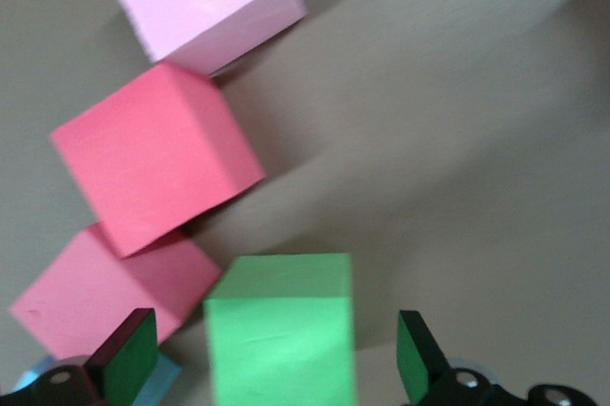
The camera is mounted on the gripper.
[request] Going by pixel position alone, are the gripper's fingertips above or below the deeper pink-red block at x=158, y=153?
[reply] below
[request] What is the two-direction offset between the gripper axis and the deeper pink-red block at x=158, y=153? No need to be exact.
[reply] left by 5 centimetres, then up by 7 centimetres
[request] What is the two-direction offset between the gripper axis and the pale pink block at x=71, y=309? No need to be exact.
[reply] left by 9 centimetres, then up by 0 centimetres
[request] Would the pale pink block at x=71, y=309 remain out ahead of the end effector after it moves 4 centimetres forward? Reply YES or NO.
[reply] NO
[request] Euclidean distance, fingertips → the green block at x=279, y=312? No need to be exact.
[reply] 1 centimetre
